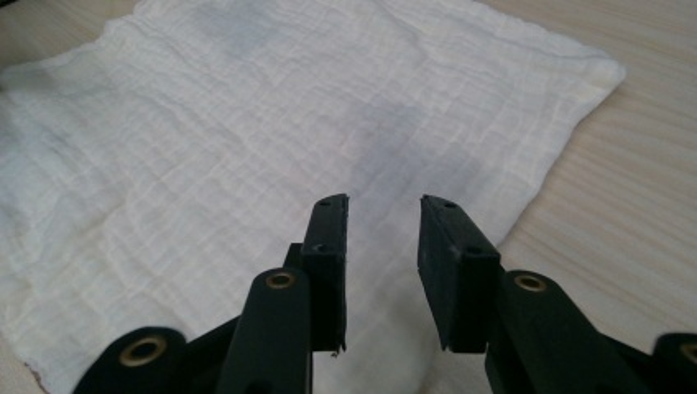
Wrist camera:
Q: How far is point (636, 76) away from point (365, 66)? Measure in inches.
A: 5.6in.
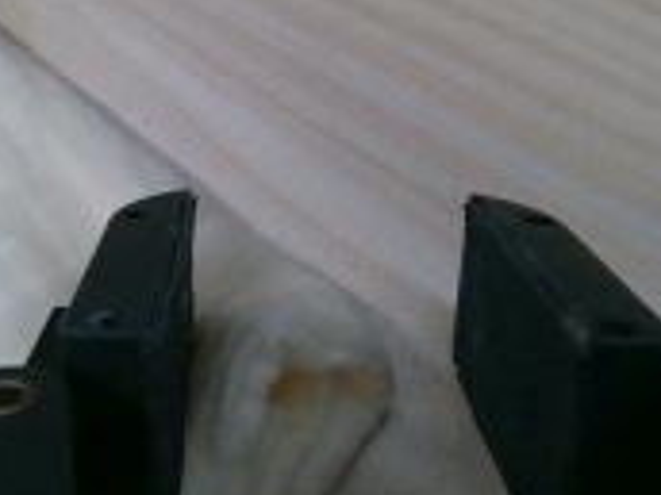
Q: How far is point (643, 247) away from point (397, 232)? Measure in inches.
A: 1.4in.
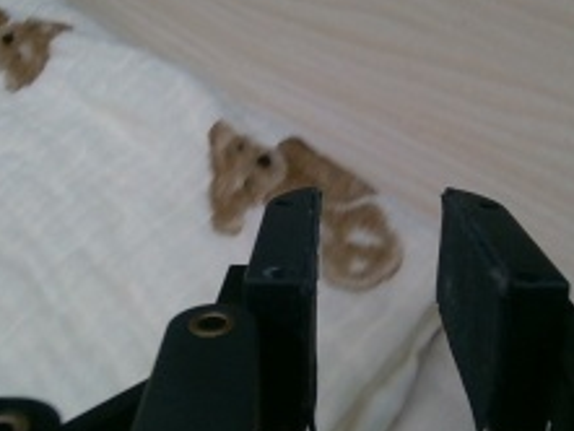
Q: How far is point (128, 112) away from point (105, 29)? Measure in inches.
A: 2.2in.
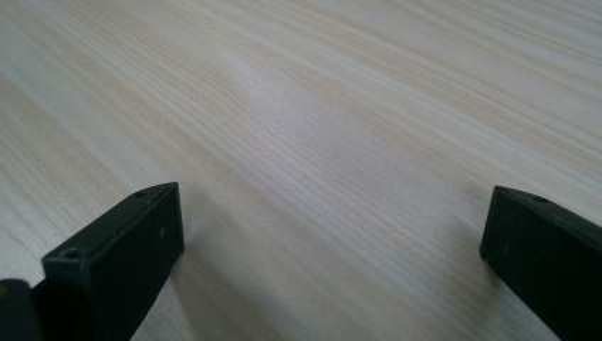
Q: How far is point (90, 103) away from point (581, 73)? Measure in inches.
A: 8.0in.
